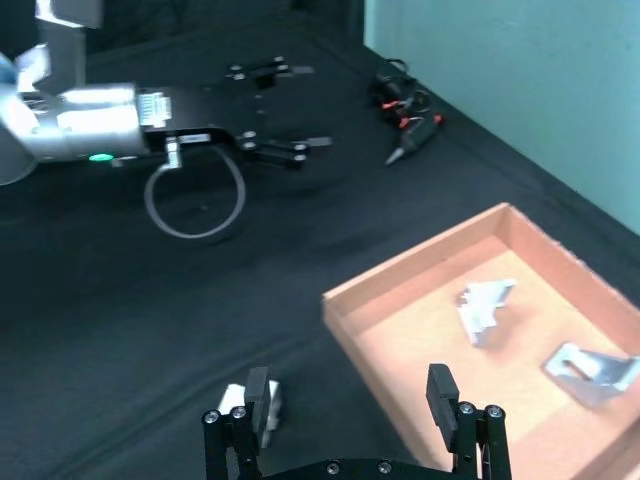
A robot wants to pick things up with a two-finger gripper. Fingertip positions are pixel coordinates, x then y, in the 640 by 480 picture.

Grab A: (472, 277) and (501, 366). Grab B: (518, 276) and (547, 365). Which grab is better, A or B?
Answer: A

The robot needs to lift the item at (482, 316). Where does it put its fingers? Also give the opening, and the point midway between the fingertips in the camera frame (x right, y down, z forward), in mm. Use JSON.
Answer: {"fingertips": [[450, 291], [501, 328]], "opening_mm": 49, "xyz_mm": [130, 57, 328]}

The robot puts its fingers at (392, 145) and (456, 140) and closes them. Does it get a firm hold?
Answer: No

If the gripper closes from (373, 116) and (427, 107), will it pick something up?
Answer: Yes

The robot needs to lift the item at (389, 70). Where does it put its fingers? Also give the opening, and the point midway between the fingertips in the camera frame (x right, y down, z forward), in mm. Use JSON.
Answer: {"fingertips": [[375, 111], [441, 109]], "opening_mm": 85, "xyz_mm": [112, -164, 493]}

